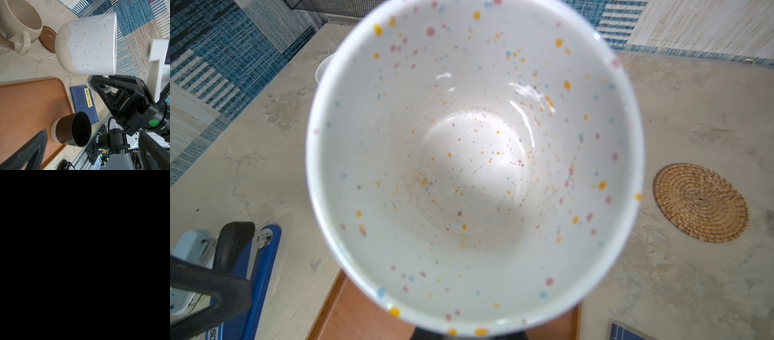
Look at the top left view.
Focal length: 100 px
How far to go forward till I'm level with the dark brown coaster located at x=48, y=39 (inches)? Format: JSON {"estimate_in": 14.3}
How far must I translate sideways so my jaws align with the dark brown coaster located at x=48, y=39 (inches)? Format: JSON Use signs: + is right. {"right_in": -7.0}
